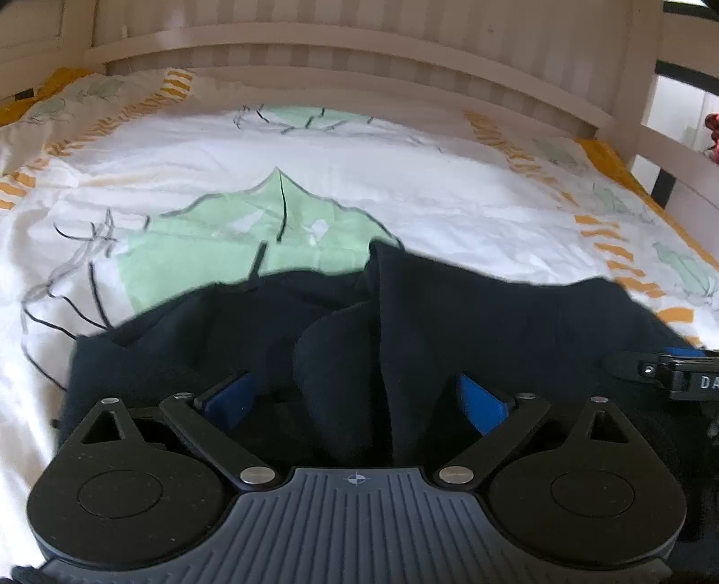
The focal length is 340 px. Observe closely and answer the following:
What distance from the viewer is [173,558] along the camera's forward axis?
3.4 centimetres

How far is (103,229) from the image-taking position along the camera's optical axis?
0.232 meters

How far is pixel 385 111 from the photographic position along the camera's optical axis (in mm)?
674

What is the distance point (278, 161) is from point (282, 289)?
0.217 m

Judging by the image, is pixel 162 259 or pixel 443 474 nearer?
pixel 443 474

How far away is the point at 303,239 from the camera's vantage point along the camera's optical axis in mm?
270

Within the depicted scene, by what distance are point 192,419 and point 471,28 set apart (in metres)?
1.137

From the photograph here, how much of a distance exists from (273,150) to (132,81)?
0.758m

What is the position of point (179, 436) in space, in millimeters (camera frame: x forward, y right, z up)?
(72, -47, -37)

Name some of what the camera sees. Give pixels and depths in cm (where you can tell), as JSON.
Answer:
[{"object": "white duvet", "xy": [405, 179], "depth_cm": 38.6}, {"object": "side rail", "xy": [667, 147]}, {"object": "dark navy garment", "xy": [495, 323]}]

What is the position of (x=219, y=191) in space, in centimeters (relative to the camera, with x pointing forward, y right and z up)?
(31.5, -14.4, 10.4)

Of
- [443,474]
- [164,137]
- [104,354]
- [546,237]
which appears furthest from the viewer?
[164,137]

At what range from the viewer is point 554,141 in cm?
82.5

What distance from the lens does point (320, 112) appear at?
0.578 metres

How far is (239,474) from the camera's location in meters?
0.060

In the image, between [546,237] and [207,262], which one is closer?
[207,262]

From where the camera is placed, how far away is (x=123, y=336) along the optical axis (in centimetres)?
14.4

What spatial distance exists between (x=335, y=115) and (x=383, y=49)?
432 millimetres
